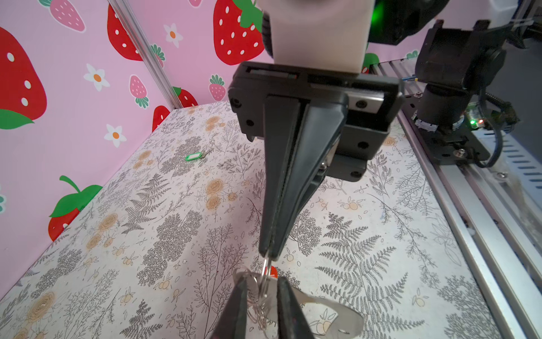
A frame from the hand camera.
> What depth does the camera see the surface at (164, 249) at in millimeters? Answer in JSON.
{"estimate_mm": 325}
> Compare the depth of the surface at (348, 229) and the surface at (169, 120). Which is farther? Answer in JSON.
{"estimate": "surface at (169, 120)"}
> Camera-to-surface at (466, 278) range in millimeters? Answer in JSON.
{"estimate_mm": 205}
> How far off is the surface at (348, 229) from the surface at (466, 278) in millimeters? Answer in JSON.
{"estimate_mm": 124}
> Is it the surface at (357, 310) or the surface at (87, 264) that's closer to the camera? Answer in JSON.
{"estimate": "surface at (357, 310)"}
